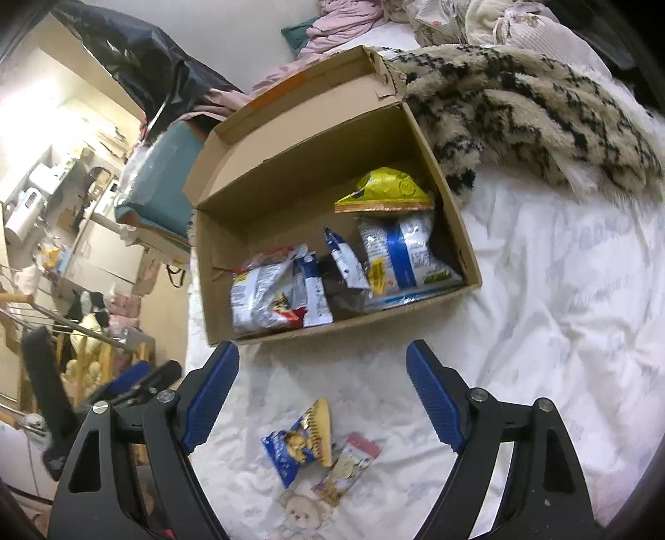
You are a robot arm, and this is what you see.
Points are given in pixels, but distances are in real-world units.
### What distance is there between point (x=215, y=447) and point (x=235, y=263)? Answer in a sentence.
I'd say 29.0 cm.

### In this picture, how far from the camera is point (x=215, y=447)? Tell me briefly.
Approximately 30.9 cm.

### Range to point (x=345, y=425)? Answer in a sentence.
I'd say 24.1 cm.

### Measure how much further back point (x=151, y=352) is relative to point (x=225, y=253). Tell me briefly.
Around 109.4 cm, I think.

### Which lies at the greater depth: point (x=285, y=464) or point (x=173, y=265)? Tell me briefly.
point (x=173, y=265)

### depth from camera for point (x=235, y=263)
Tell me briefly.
34.4 cm.

